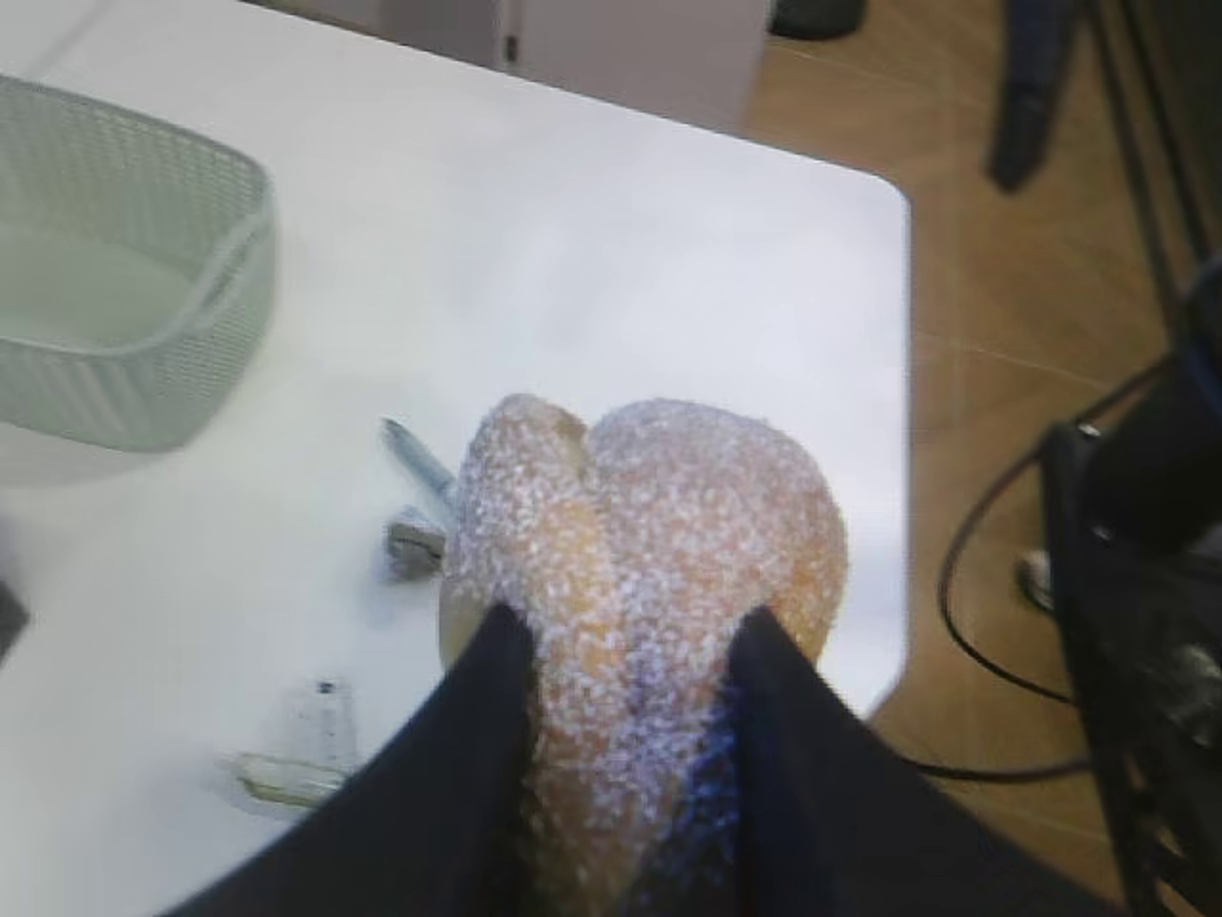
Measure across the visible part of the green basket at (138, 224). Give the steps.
Physical span ≈ 17.6 cm
Edges: (137, 115), (137, 449)
Span in the image = 449 − 115 = 334 px
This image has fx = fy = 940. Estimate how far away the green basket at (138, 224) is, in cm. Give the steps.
Distance from the camera = focal length × physical span ÷ span in the image = 940 × 17.6 ÷ 334 = 49.5 cm
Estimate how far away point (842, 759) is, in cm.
8.2
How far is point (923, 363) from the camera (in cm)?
168.7
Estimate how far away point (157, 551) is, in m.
0.45
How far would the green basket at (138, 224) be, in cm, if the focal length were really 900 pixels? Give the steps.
Distance from the camera = focal length × physical span ÷ span in the image = 900 × 17.6 ÷ 334 = 47.4 cm
